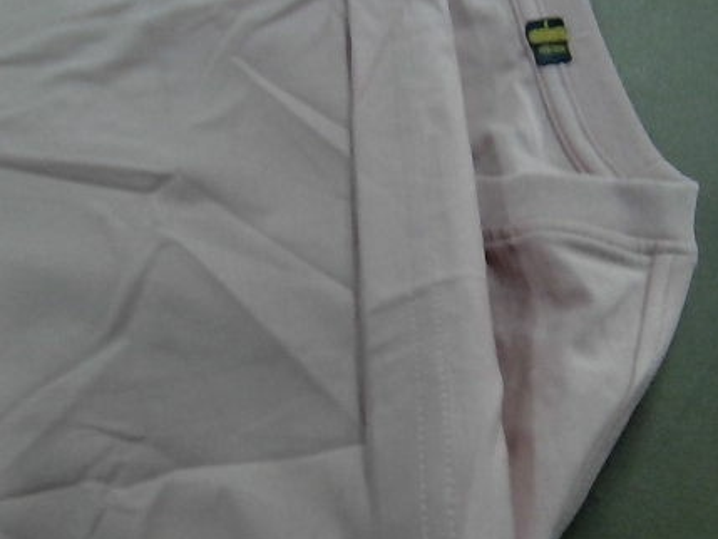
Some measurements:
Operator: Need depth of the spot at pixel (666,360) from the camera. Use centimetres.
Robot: 20.3 centimetres.
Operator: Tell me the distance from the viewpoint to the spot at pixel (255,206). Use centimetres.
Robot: 23.7 centimetres.
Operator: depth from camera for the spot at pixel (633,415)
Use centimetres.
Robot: 19.9 centimetres.
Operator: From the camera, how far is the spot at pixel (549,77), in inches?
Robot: 9.5 inches.
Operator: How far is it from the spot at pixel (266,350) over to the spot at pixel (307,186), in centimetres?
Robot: 5.3 centimetres.
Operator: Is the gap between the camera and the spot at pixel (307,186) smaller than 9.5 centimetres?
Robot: No.
